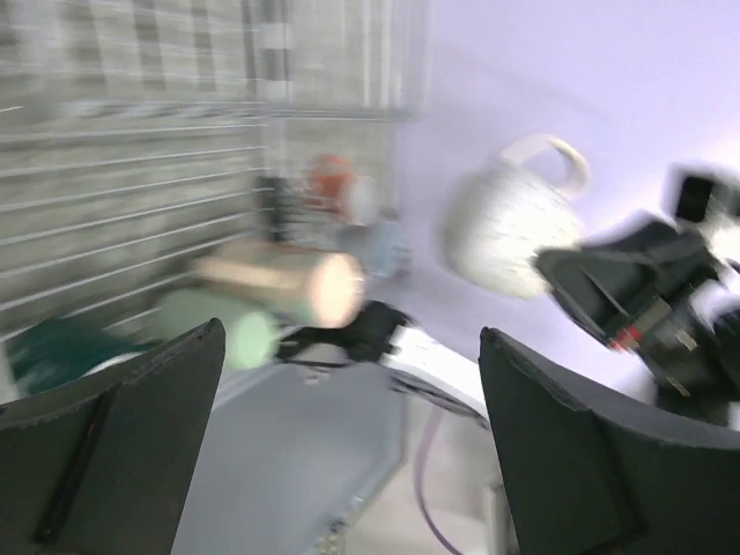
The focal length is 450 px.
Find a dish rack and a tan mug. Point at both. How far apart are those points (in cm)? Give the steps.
Dish rack: pixel (147, 110), depth ≈ 43.8 cm
Tan mug: pixel (312, 288), depth ≈ 41.4 cm
Difference across the image ≈ 23.9 cm
Depth difference = 43.8 - 41.4 = 2.4 cm
Straight-line distance = √(difference across the image² + depth difference²) = √(23.9² + 2.4²) = 24.0 cm
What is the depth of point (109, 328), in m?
0.448
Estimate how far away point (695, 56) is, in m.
0.610
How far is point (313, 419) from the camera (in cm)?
78.0
